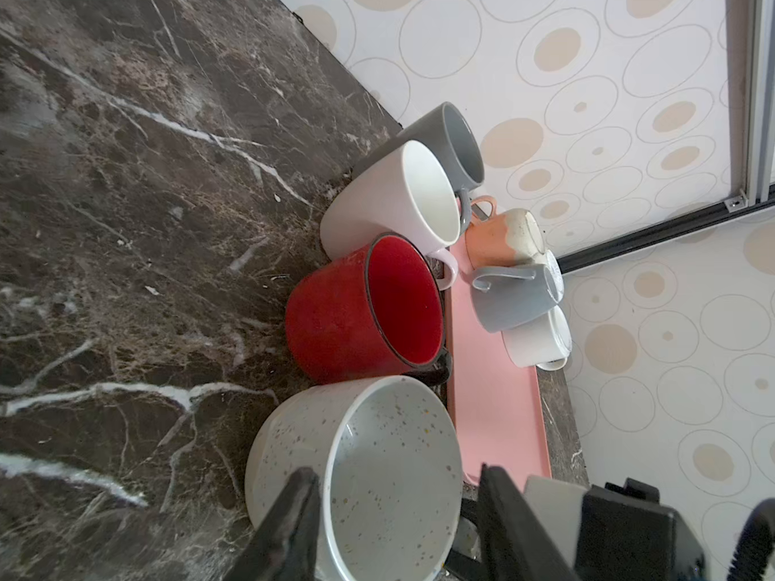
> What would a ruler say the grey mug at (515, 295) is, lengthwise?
approx. 115 mm
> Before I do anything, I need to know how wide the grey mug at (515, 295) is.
approx. 79 mm
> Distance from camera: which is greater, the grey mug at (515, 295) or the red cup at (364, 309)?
the grey mug
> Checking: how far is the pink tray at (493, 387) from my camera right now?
approx. 514 mm
